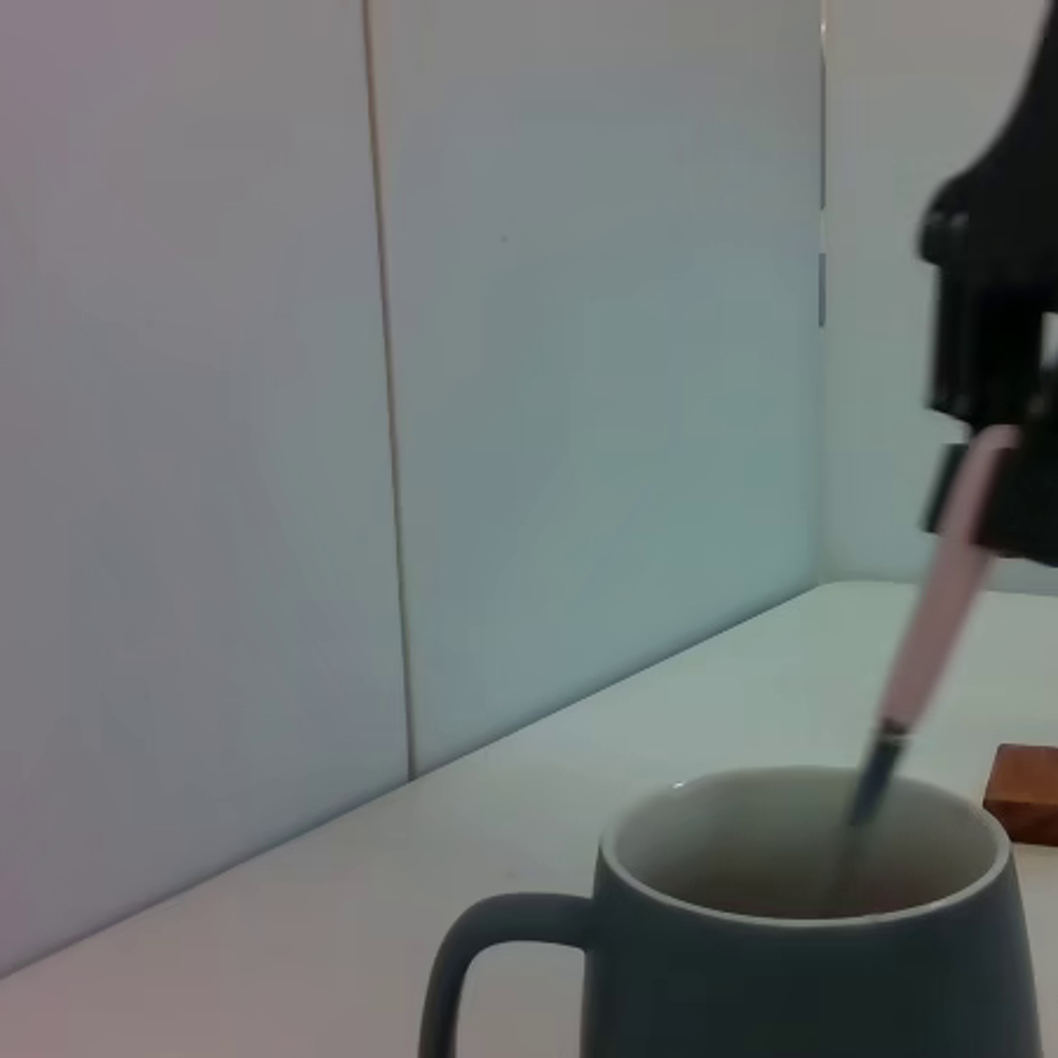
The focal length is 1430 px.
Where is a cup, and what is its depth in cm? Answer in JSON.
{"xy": [740, 1009], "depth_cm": 24.3}
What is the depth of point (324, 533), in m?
0.511
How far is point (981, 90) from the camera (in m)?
0.797
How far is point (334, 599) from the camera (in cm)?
51.9
